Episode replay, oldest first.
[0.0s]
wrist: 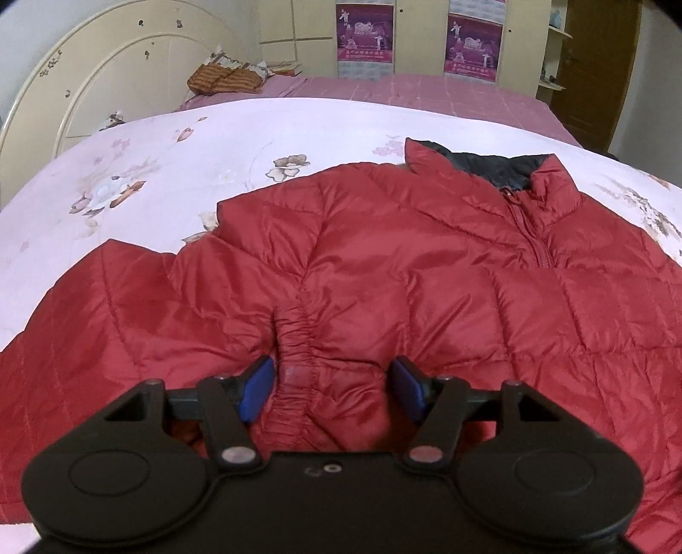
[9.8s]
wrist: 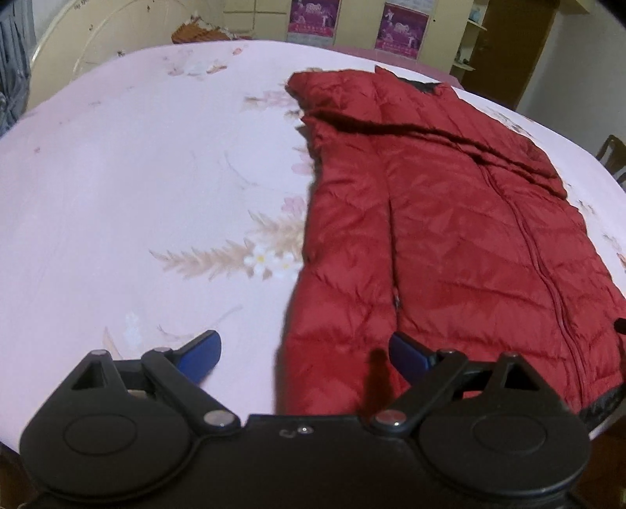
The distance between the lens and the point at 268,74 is 41.7 cm.
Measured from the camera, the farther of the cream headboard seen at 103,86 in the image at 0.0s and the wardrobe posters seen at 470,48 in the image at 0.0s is the wardrobe posters.
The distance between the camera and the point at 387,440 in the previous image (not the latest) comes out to 12.6 cm.
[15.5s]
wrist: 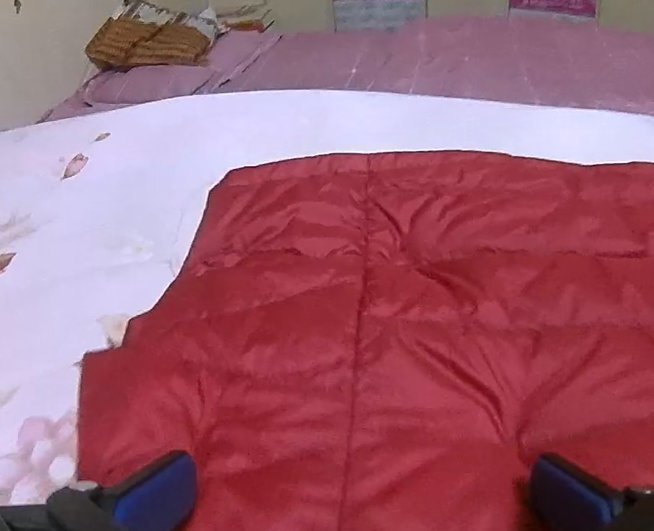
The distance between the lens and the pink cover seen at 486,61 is 129.7 cm.
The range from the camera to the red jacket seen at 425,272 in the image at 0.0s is 18.4 cm.
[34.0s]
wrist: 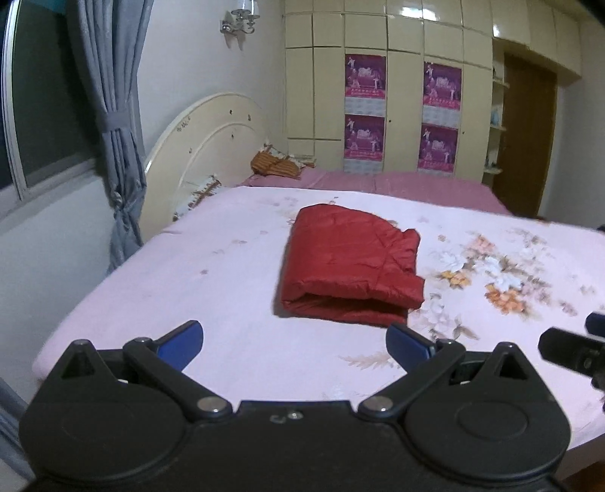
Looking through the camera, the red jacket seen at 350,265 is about 43.3 cm away.
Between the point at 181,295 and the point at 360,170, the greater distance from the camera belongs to the point at 360,170.
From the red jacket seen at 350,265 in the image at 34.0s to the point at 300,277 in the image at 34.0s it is 8.1 cm.
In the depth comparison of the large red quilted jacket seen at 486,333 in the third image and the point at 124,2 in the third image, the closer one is the large red quilted jacket seen at 486,333 in the third image.
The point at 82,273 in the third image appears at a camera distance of 30.3 cm.
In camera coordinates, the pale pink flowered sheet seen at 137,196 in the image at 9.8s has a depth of 21.2 cm.
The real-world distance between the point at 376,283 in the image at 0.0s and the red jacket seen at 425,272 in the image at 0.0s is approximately 3.2 cm.
